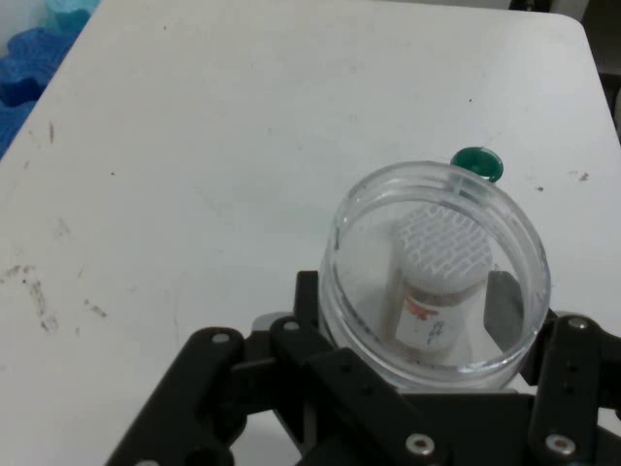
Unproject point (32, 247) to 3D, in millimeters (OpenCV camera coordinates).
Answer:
(-233, 12, 495)

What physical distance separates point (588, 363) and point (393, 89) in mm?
529

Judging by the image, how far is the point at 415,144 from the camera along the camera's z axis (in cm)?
57.1

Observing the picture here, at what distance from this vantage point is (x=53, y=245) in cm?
49.6

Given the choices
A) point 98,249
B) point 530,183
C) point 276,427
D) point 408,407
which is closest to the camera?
point 408,407

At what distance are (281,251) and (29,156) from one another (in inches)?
10.55

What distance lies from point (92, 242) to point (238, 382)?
401mm

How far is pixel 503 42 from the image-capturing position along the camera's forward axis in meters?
0.672

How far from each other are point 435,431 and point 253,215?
42.8 cm

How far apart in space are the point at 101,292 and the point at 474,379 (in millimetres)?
375

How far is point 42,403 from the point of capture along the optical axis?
0.411 m

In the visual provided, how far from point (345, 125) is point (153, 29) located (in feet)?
0.901

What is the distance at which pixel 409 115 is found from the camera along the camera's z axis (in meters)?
0.597

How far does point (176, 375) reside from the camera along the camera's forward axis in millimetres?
123

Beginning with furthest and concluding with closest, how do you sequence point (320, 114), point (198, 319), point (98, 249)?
1. point (320, 114)
2. point (98, 249)
3. point (198, 319)

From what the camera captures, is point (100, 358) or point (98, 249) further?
point (98, 249)

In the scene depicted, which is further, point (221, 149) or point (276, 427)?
point (221, 149)

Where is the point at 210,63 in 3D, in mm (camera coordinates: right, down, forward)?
(-112, -187, 651)

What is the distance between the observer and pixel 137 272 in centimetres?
47.8

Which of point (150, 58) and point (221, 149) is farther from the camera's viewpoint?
point (150, 58)

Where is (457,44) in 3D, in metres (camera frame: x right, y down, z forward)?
(0.166, -0.214, 0.671)

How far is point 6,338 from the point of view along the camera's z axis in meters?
0.443

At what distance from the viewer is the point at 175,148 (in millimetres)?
568
